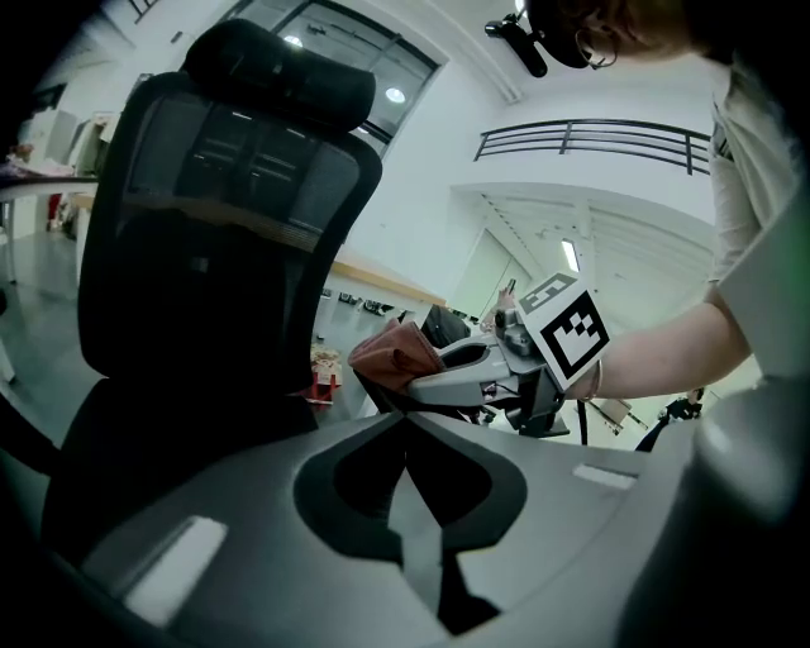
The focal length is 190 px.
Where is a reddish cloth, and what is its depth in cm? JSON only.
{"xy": [398, 356], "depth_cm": 18.7}
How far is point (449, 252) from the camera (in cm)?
331.3
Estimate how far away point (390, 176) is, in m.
2.327
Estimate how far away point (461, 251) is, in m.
3.417
